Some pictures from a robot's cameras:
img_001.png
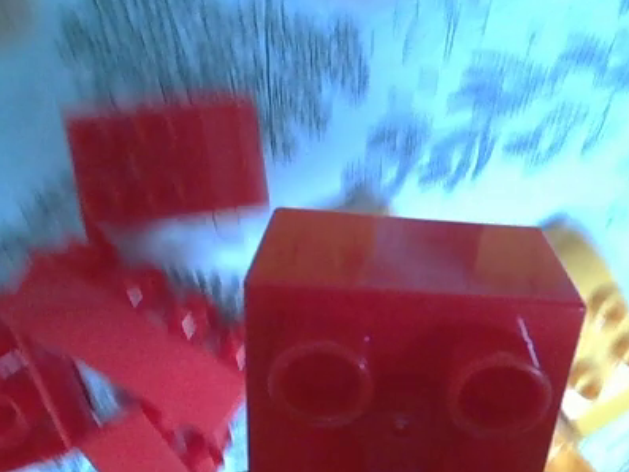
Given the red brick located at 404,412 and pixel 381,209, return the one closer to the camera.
the red brick located at 404,412

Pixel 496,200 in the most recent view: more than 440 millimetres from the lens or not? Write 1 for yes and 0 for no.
0

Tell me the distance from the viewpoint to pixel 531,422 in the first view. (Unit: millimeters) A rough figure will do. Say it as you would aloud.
sixty millimetres

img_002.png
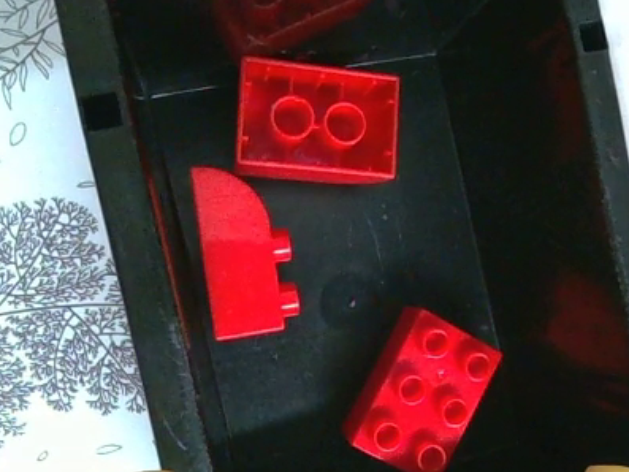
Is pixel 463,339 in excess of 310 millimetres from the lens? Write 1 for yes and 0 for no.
0

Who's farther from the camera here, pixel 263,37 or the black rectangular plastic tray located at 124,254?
pixel 263,37

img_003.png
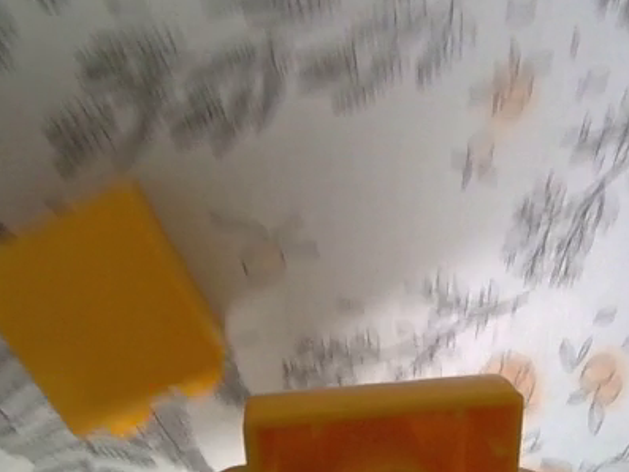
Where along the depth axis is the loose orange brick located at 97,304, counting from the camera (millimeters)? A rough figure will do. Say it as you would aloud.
one hundred thirteen millimetres

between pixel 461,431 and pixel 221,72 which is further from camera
pixel 221,72

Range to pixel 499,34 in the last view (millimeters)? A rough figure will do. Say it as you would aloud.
one hundred twenty-nine millimetres

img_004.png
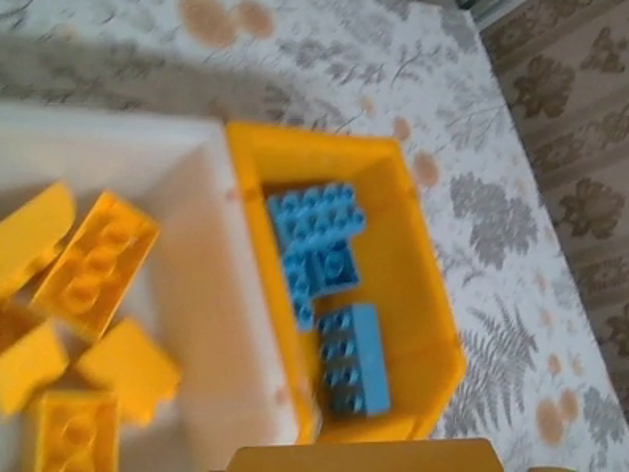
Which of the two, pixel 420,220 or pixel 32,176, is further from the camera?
pixel 420,220

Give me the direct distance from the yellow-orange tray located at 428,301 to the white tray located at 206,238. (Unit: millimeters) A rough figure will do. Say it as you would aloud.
one hundred thirty-five millimetres

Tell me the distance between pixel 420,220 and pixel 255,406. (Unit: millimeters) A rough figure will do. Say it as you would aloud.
one hundred forty-eight millimetres

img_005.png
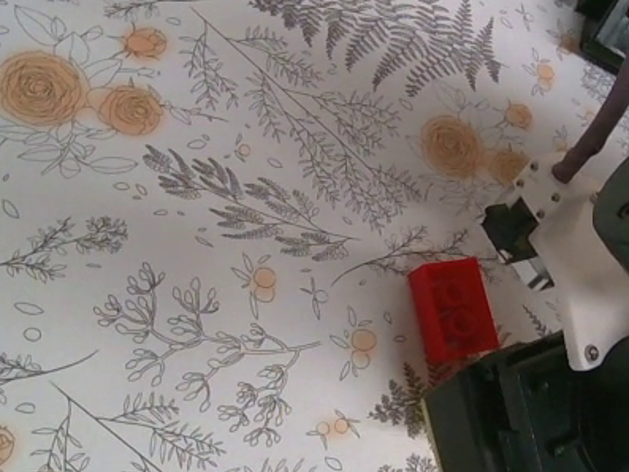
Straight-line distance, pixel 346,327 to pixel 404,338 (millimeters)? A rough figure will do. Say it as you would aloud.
thirty-two millimetres

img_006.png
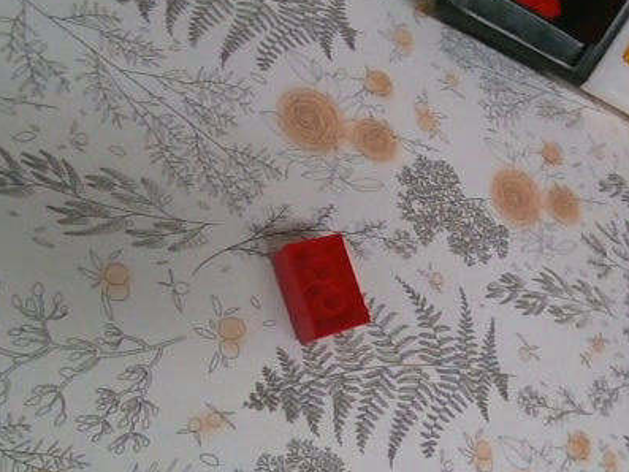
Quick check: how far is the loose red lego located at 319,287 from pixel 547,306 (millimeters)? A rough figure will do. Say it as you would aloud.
one hundred sixty-nine millimetres

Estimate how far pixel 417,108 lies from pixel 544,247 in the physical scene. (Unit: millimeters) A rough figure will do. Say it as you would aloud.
one hundred twenty-four millimetres

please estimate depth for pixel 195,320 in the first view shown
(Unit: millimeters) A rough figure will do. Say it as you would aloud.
one hundred sixty-one millimetres

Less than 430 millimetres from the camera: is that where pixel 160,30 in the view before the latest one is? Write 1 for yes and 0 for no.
1

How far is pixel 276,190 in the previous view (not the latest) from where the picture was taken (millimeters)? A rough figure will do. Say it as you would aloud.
three hundred twenty millimetres

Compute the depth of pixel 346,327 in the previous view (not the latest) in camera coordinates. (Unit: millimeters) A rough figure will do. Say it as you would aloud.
three hundred six millimetres

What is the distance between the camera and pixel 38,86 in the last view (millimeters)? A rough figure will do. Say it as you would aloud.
three hundred four millimetres

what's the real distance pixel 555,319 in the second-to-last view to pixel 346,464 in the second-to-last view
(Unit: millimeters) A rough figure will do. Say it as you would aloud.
one hundred forty-nine millimetres

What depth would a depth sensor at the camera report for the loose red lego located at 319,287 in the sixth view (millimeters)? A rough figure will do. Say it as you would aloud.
three hundred millimetres

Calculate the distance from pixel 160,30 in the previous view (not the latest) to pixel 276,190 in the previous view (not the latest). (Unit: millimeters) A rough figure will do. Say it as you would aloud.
one hundred three millimetres

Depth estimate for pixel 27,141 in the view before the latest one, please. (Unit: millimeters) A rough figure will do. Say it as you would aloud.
two hundred ninety-four millimetres

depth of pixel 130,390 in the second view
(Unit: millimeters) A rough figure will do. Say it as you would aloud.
two hundred two millimetres

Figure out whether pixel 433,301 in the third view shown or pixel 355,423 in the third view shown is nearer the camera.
pixel 355,423 in the third view shown

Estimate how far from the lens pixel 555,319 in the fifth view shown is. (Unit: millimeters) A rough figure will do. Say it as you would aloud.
three hundred forty-one millimetres

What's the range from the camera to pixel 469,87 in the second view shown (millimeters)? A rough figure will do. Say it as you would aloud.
one hundred ninety-seven millimetres

